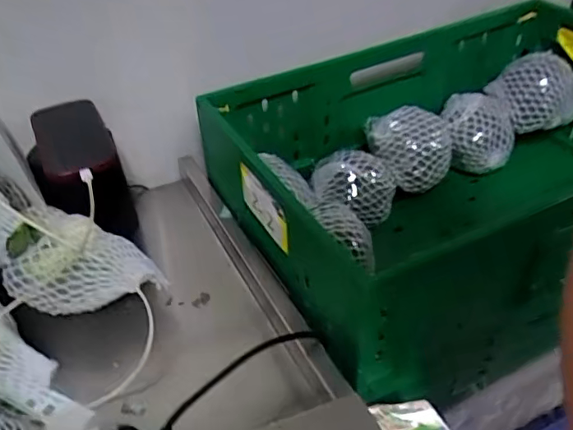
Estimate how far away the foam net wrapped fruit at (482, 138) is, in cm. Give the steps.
Endpoints: (476, 92), (476, 174)
Actual size ~ 13.1 cm
Size in the image = 174 - 92 = 82 px
Focal length ~ 530 px
Depth = focal length * actual size / size in the image = 530 * 13.1 / 82 = 84.7 cm
